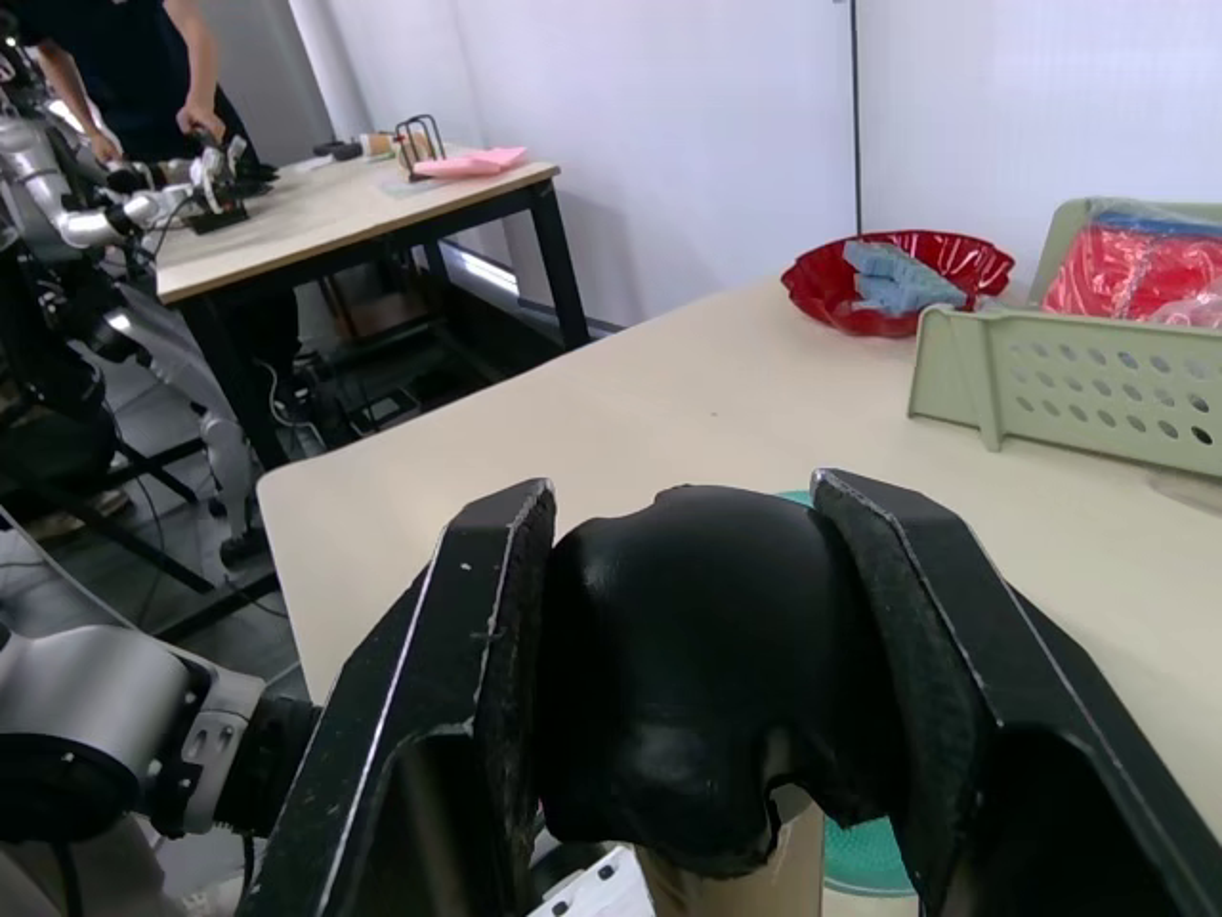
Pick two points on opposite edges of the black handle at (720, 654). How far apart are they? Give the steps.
Real size ≈ 4.1 cm
Opposite edges: (720, 488), (720, 877)
Apparent size = 877 - 488 = 389 px
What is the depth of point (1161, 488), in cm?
50.3
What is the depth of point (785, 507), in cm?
8.9
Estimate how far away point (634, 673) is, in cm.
7.1
